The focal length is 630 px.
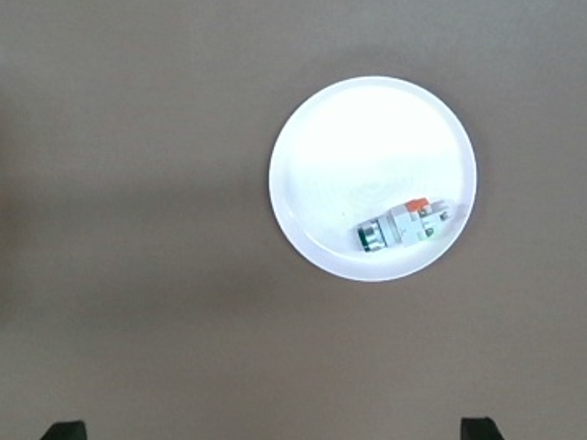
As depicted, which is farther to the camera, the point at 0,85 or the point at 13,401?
the point at 13,401

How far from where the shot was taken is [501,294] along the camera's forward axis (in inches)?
23.18

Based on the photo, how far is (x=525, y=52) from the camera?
0.543 metres

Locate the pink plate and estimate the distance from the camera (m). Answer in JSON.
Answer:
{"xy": [354, 150], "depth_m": 0.565}

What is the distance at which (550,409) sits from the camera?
1.998 feet

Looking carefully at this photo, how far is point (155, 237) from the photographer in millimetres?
601

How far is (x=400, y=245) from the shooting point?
0.570 m

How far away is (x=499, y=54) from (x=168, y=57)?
0.965 ft

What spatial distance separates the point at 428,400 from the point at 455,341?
2.59 inches

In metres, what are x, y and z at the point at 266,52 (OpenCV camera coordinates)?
(-0.024, -0.149, 0.559)

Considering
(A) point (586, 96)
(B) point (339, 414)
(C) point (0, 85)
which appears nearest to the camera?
(A) point (586, 96)

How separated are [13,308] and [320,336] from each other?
11.82 inches

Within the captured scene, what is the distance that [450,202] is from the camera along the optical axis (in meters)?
0.564

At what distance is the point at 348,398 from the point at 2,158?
400 millimetres

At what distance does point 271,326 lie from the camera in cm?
61.1

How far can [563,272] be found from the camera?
580mm

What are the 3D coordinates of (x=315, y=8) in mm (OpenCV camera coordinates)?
(20, -186, 548)

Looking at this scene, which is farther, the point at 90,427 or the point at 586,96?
the point at 90,427
